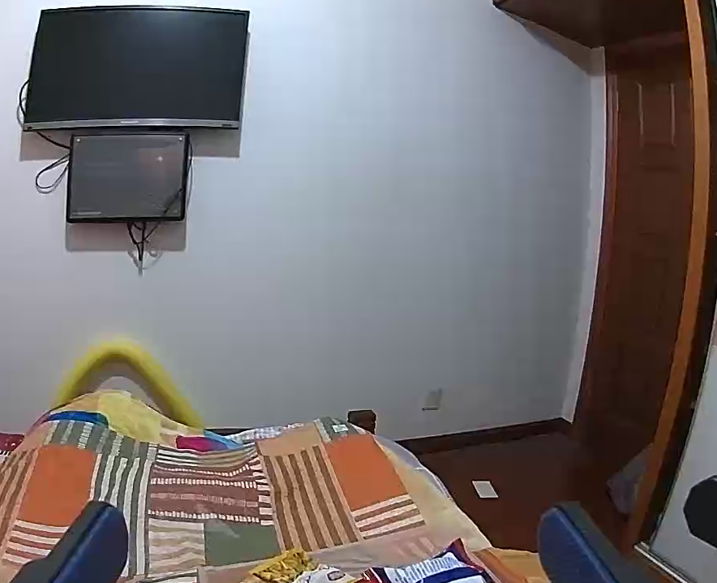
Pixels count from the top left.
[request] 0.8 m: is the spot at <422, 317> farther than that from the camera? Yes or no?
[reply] Yes
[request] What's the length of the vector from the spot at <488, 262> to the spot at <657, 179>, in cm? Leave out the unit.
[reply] 89.9
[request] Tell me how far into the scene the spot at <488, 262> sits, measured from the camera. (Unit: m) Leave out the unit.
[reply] 2.113
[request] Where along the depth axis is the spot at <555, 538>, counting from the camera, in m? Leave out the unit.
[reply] 0.093
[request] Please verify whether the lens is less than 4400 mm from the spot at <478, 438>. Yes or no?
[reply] Yes
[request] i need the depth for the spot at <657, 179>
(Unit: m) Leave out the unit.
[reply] 1.921
